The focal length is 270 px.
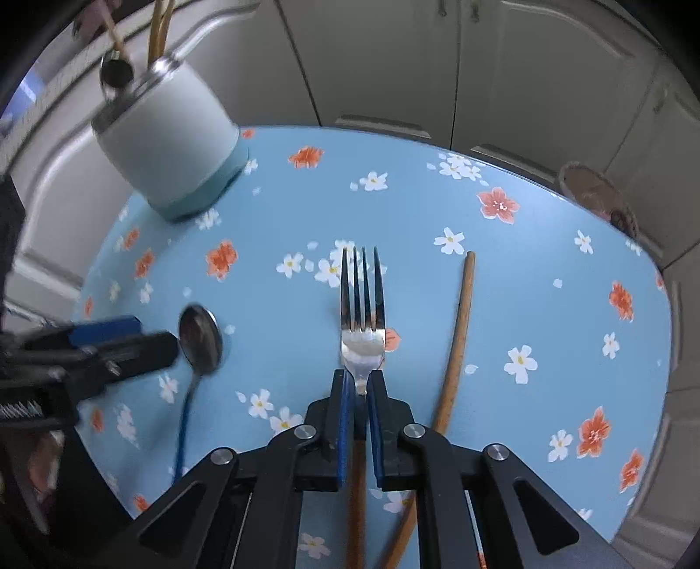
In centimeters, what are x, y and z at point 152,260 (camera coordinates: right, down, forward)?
(-17.8, -4.5, 18.9)

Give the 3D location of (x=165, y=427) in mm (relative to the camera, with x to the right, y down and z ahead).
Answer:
(-131, 82, 142)

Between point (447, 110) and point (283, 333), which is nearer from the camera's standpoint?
point (283, 333)

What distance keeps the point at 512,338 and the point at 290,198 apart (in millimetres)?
169

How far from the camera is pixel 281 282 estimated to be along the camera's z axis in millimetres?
158

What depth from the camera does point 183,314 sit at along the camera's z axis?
0.449ft

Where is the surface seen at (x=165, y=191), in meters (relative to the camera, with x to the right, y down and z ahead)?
(-0.146, -0.093, 0.159)

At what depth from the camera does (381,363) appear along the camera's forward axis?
133 mm

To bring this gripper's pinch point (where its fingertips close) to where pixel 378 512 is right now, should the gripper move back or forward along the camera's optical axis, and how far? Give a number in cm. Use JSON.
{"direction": "back", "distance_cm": 1.8}

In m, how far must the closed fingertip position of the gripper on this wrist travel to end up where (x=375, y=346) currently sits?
0.02

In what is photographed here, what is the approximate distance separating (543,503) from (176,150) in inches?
10.02

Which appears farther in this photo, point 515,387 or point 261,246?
point 261,246

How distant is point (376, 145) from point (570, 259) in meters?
0.17

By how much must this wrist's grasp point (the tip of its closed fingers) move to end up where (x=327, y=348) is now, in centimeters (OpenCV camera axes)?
(-1.4, -1.7, 1.2)

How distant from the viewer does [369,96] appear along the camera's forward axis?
61.0 centimetres

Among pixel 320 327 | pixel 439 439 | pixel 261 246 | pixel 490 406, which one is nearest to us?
pixel 439 439

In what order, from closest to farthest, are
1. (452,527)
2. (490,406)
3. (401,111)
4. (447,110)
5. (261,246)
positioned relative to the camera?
(452,527), (490,406), (261,246), (447,110), (401,111)

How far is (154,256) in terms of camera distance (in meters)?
0.19

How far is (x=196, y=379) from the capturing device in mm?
148

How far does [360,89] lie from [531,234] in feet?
2.48

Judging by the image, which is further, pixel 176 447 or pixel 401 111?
pixel 401 111

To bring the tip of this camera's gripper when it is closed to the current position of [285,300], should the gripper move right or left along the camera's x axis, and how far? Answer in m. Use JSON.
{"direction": "left", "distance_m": 0.040}

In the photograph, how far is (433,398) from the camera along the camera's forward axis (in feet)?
0.41

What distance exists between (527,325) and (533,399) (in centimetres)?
4.1

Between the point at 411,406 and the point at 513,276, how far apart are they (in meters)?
0.09

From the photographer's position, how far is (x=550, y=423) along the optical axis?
0.356 ft

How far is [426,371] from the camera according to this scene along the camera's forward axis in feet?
0.42
